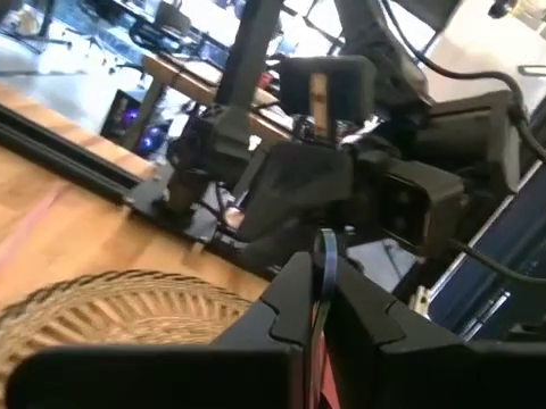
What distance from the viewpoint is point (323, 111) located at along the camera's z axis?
22.5 cm

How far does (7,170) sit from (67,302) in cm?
23.1

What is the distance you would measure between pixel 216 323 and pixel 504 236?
2465 millimetres

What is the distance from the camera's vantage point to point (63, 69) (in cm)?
345.6

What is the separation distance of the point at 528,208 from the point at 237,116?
7.909 feet

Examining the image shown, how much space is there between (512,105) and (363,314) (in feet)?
0.830

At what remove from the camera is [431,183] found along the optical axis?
0.214m

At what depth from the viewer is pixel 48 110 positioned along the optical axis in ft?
2.124

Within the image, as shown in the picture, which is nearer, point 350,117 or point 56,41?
point 350,117

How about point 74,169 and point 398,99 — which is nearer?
point 398,99

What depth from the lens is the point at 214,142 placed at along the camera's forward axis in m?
0.465

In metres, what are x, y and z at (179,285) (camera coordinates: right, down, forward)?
(-0.110, 0.095, 0.433)

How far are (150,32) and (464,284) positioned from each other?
11.690 feet

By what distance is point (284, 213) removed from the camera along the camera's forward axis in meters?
0.228

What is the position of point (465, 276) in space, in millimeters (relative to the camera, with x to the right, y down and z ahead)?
(1321, 495, 2467)

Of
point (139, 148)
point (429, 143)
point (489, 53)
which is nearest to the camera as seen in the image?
point (429, 143)

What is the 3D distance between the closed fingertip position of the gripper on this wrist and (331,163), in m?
0.128

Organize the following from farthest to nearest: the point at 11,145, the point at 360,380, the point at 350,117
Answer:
1. the point at 11,145
2. the point at 350,117
3. the point at 360,380

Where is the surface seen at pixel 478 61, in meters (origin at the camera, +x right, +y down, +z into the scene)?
(1.979, -1.376, 3.476)

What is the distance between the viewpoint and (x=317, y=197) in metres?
0.229

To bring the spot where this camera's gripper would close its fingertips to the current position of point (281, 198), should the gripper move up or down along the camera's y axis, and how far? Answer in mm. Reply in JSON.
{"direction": "up", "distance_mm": 24}

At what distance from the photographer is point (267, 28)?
1.525 ft

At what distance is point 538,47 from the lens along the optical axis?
11.052 ft

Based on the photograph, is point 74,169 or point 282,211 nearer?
point 282,211

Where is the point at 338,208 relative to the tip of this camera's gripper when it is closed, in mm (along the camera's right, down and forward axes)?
(31, -17, 138)

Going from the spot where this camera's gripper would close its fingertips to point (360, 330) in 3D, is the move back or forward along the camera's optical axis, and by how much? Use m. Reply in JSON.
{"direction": "back", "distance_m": 0.043}

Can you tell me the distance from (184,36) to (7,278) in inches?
146.13
